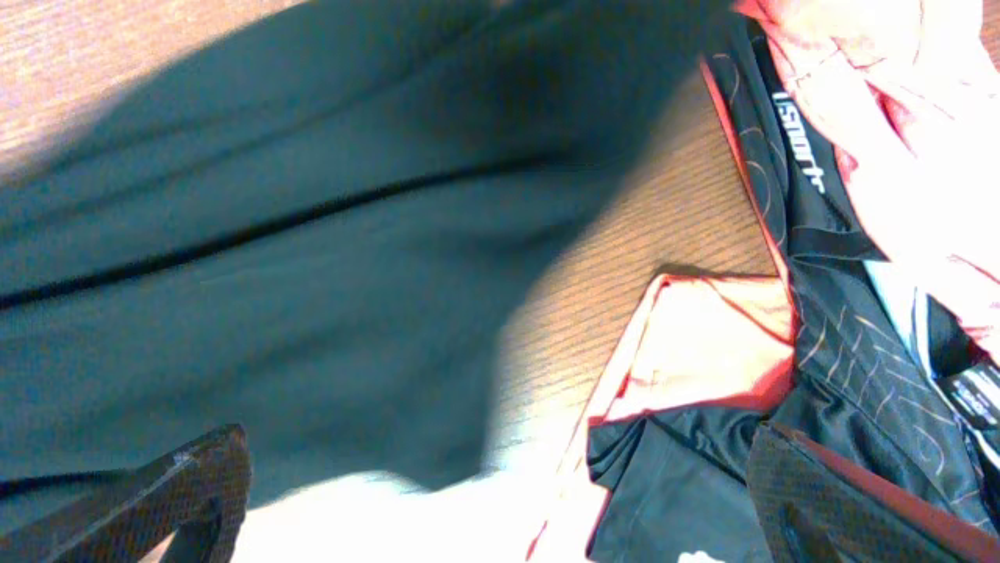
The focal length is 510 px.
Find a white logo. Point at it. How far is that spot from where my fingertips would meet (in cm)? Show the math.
Where the fingertips would meet: at (494, 465), depth ~ 9.5 cm
White logo: at (786, 108), depth ~ 26.6 cm
Forward = object depth - fingertip depth = 26.6 - 9.5 = 17.1 cm
Right of the fingertips ~ 15.4 cm
Down from the fingertips ~ -12.5 cm
Distance = sqrt(forward**2 + right**2 + down**2) = sqrt(17.1**2 + 15.4**2 + (-12.5)**2) = 26.2 cm
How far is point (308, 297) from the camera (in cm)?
29.6
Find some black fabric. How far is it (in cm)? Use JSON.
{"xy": [283, 243], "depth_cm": 29.8}
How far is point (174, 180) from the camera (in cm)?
30.1
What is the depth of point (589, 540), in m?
0.280
